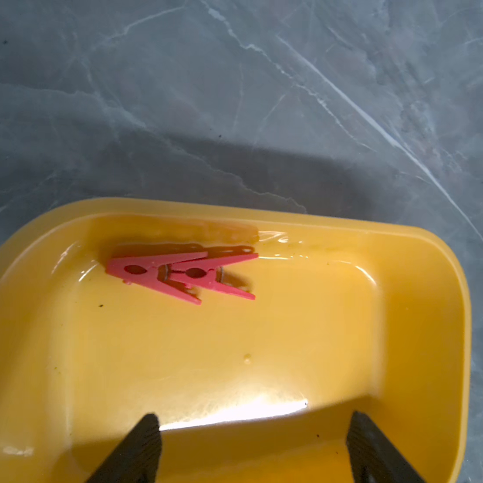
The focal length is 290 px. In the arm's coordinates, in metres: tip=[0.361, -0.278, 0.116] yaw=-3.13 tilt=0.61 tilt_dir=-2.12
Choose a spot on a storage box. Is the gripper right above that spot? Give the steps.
Storage box: at (199, 353)
Going straight down, the gripper lands at: (207, 353)
Offset right in the image ≈ -0.005 m
Offset up in the image ≈ 0.000 m
Image right, in the arm's axes = (cos(yaw), sin(yaw)) = (cos(-3.13), sin(-3.13)) = (-1.000, -0.012)
Image up, in the arm's axes = (-sin(yaw), cos(yaw)) = (0.012, -1.000)
Move = offset right · image right + offset up · image up = -0.005 · (-1.000, -0.012) + 0.000 · (0.012, -1.000) = (0.005, 0.000) m
Goal = tip + move = (0.361, -0.278) + (0.005, 0.000) = (0.366, -0.278) m
Distance to move = √(0.005² + 0.000²) = 0.005 m
Lined up (within 0.02 m)? 0.005 < 0.02, so yes
